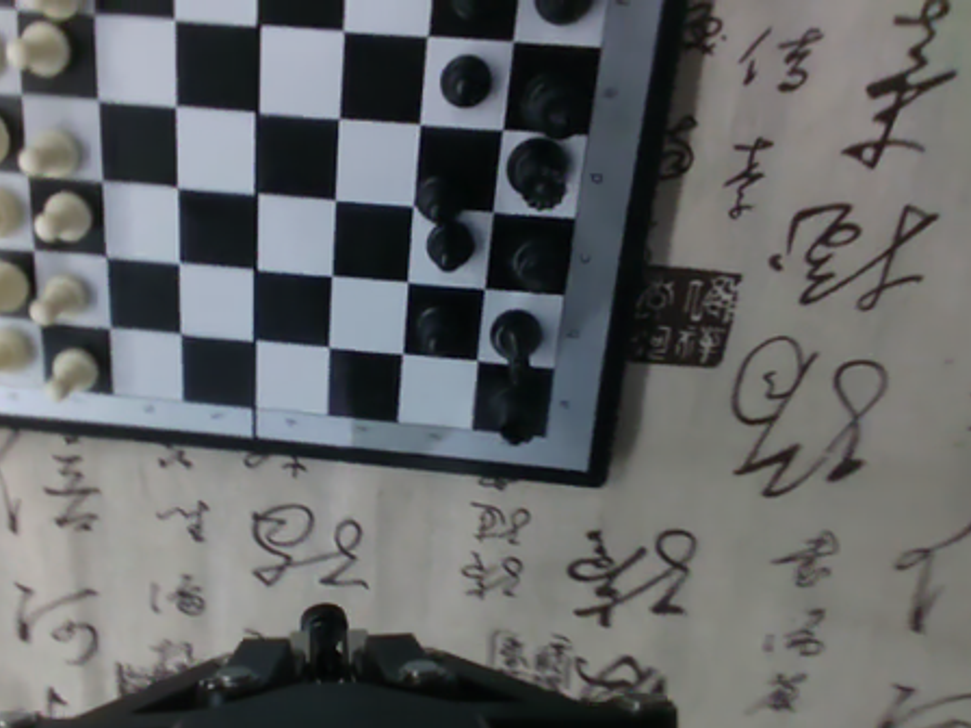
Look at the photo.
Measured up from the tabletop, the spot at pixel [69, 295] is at 2.0 centimetres.
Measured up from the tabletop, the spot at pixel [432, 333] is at 2.9 centimetres.
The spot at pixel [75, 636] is 0.0 centimetres above the tabletop.
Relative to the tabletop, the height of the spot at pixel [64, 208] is 2.1 centimetres.
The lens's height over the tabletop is 28.8 centimetres.
